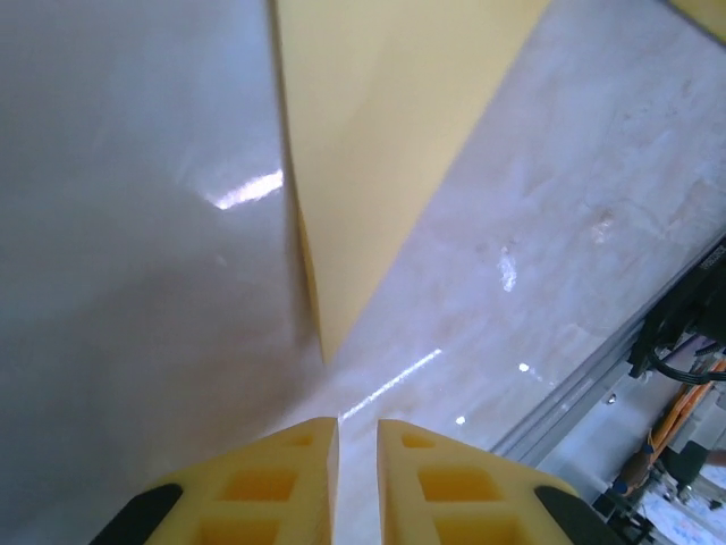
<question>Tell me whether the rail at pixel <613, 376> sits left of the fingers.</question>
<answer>No</answer>
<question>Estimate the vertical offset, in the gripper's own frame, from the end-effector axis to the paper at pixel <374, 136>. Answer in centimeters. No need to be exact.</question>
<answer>Go 6 centimeters up.</answer>
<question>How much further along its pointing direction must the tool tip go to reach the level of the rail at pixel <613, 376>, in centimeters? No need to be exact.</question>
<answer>Still 19 centimeters.</answer>
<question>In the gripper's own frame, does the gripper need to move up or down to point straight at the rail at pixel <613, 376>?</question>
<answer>Shift down.</answer>
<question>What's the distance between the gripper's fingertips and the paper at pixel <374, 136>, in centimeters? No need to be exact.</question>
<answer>approx 6 centimeters</answer>
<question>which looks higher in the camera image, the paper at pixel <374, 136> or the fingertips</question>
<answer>The paper at pixel <374, 136> is higher in the camera image.</answer>
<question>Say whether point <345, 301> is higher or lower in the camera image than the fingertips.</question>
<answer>Point <345, 301> is higher in the camera image.</answer>
